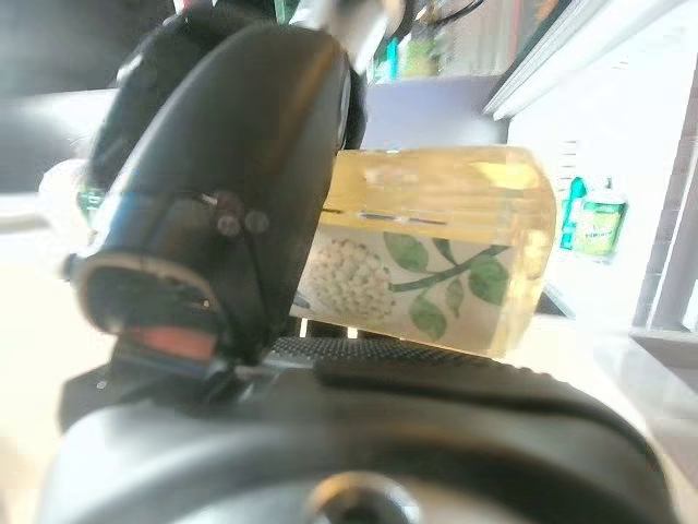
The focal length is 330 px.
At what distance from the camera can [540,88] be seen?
61.2cm

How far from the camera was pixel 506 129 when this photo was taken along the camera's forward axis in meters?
0.899

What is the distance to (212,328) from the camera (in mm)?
58

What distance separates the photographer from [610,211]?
448mm

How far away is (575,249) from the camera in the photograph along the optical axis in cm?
52.5

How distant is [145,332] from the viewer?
0.058 meters

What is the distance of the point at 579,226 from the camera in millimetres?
505
